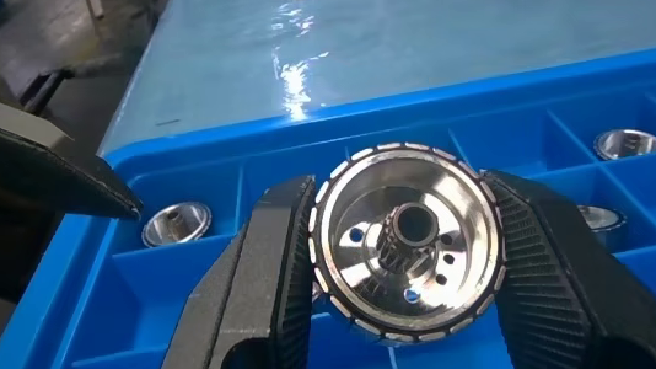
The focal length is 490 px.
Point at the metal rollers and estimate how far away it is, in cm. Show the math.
Position in the image: (406, 241)
Endpoints: (387, 146), (423, 341)
Size in pixels = √((423 − 387)² + (341 − 146)²) = 198 px
Physical size ≈ 3.4 cm
Distance from the camera = focal length × physical size / size in pixels = 490 × 3.4 / 198 = 8.4 cm
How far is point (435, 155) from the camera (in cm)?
9.1
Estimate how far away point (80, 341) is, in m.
0.17
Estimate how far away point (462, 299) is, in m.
0.08
